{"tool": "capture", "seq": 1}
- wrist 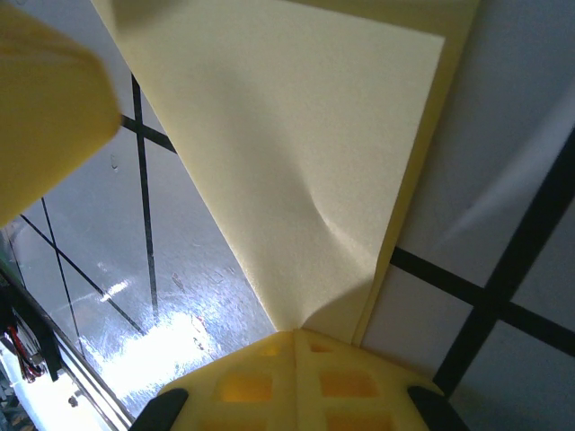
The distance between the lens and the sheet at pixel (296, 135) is 3 inches.
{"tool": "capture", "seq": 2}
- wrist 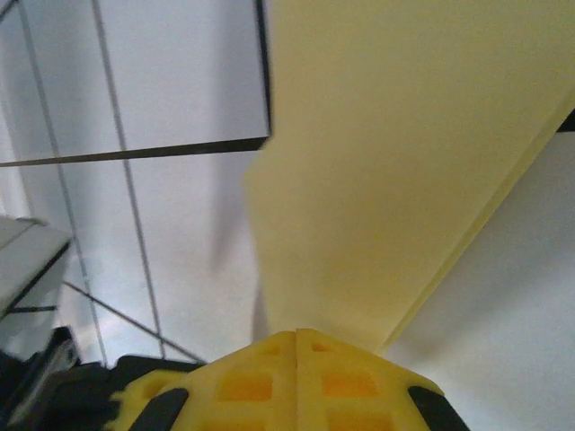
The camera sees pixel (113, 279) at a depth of 9 inches.
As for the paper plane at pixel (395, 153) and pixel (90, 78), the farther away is pixel (90, 78).
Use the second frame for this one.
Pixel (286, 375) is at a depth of 3 inches.
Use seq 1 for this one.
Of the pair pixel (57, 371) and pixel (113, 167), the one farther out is pixel (57, 371).
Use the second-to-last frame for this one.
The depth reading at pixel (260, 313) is 4 inches.
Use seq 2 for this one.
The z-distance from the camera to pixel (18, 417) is 4 inches.
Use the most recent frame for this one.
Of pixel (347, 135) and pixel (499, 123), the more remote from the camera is pixel (347, 135).
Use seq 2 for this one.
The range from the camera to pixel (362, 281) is 4 inches.
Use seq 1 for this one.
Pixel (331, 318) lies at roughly 3 inches from the camera.
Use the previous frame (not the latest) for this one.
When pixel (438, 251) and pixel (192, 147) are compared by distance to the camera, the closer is pixel (438, 251).
